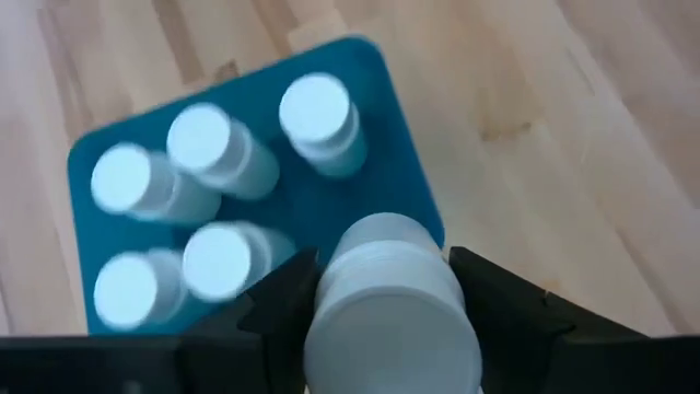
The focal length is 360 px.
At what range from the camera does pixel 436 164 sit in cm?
26.7

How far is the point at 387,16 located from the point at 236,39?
13.3 cm

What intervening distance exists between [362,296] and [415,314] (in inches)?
0.44

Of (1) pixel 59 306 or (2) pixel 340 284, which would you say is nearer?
(2) pixel 340 284

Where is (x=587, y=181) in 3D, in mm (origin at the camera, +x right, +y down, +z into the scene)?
(166, -14, 248)

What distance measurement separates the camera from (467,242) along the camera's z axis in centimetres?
24.9

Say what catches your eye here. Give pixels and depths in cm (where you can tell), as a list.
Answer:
- basket [405,187]
- pill bottle [391,306]: 7.1 cm

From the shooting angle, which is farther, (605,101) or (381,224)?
(605,101)

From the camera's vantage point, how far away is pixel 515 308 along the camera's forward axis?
2.72 inches

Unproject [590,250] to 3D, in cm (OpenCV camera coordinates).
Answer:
(16.0, 3.3, 23.7)

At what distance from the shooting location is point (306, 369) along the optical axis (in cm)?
7.2

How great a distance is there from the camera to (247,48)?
308 millimetres

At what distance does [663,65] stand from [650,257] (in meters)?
0.14

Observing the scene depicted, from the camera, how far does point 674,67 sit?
25.7cm

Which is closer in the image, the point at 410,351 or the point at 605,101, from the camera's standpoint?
the point at 410,351

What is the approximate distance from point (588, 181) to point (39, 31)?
0.52 m

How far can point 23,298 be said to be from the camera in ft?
0.96

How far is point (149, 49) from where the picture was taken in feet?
1.06
